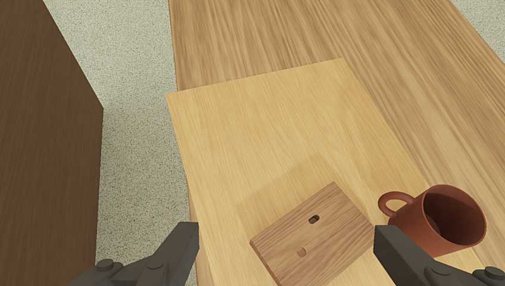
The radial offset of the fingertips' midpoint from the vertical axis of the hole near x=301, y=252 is 0.08 m.
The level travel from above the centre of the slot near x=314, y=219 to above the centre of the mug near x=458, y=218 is 0.14 m.
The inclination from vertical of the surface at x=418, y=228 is 0°.
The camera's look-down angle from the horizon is 59°.
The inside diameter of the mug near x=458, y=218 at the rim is 0.07 m.
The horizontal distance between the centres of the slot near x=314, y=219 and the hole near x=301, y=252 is 0.05 m.
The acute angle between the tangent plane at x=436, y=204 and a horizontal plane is 89°.
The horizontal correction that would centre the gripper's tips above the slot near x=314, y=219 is 0.12 m.
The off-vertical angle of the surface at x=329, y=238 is 90°.
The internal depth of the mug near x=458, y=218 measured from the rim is 0.08 m.
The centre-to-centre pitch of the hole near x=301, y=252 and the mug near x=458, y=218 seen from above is 0.17 m.
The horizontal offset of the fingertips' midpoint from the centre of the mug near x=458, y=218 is 0.24 m.
